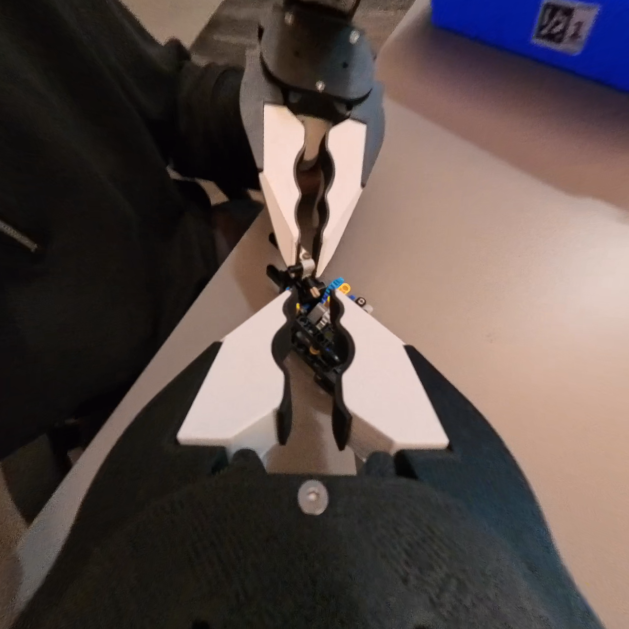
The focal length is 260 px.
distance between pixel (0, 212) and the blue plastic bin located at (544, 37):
45.3 cm.
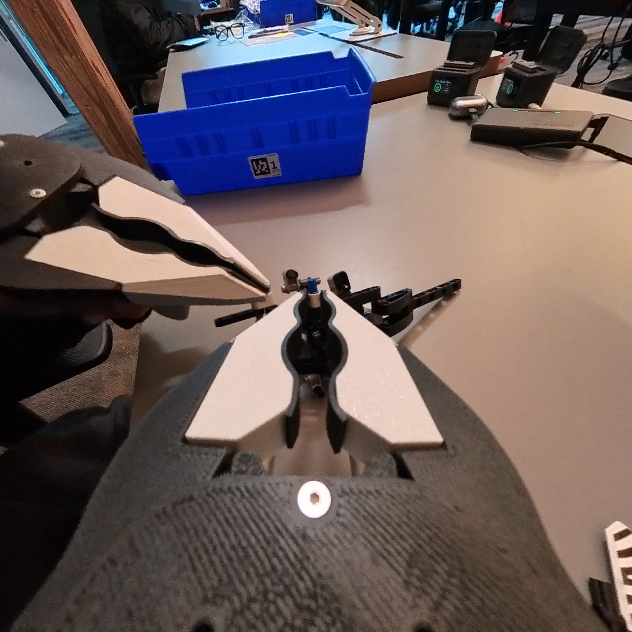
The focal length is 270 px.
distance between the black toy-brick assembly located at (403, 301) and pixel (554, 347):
11.8 cm.
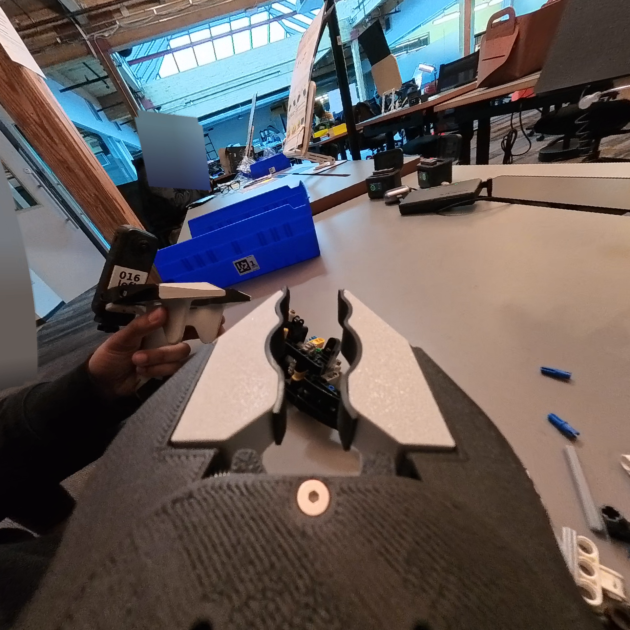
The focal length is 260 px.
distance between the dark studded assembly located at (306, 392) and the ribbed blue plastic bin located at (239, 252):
33.1 cm.
